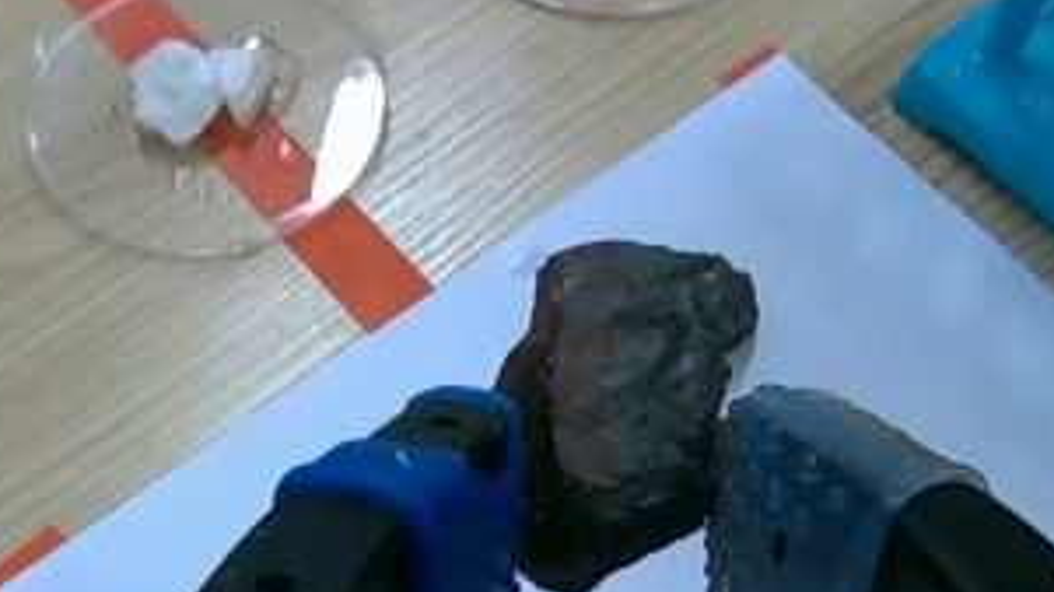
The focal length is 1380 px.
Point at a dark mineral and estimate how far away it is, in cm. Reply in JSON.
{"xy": [618, 376], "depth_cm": 13.1}
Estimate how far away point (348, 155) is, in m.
0.343
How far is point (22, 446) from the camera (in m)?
0.307
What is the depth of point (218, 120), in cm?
34.6
